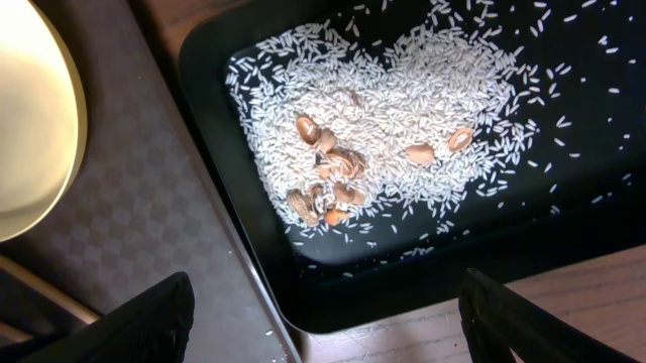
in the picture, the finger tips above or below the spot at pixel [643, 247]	below
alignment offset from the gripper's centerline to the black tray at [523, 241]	5 inches to the right; 2 inches down
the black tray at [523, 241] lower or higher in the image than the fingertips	higher
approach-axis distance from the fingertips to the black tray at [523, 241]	4 inches
